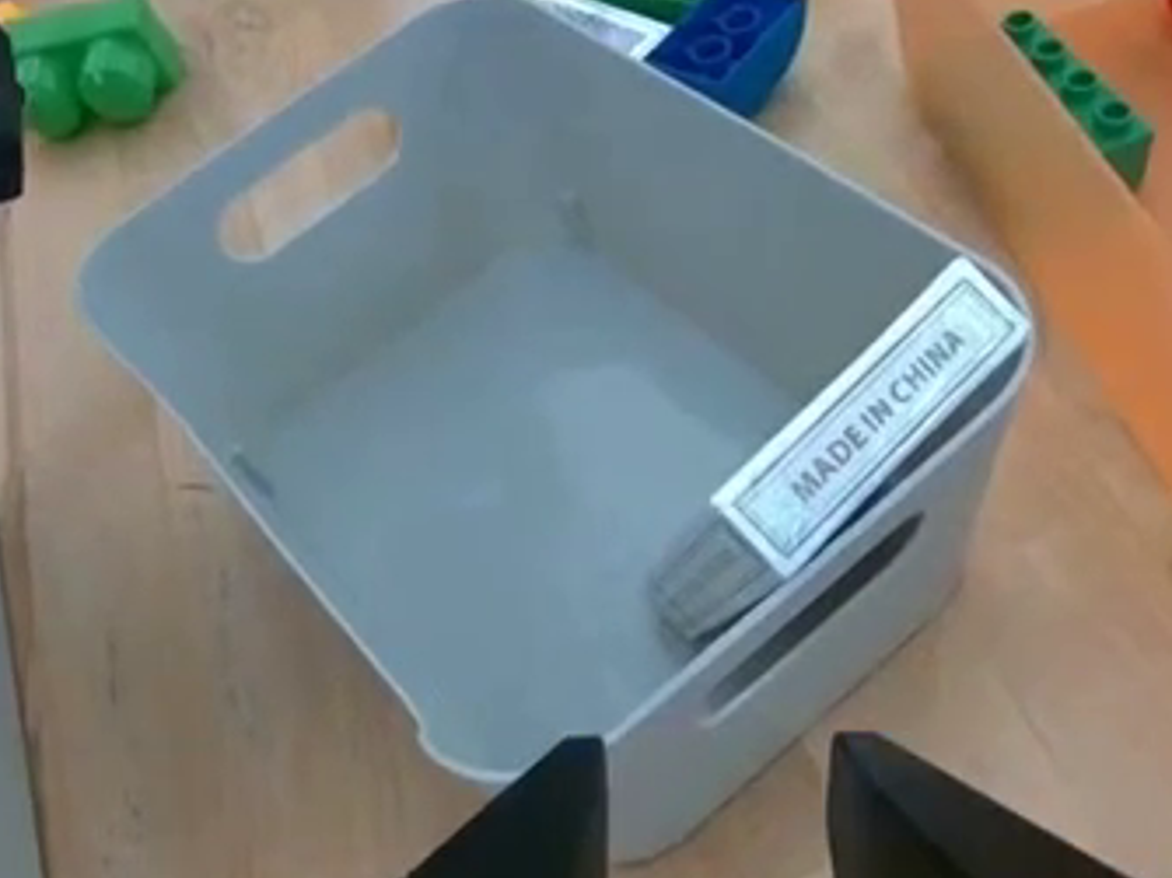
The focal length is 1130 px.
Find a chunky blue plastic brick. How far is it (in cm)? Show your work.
Position in the image: (725, 50)
Opposite edges: (695, 11), (788, 67)
Apparent span = √((788 - 695)² + (67 - 11)²) = 109 px
True span ≈ 3.6 cm
Distance = focal length × true span / apparent span = 1130 × 3.6 / 109 = 37.3 cm
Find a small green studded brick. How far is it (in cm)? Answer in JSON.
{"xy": [1114, 117], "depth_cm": 30.4}
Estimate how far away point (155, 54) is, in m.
0.434
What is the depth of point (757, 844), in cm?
24.8
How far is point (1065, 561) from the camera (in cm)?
26.5
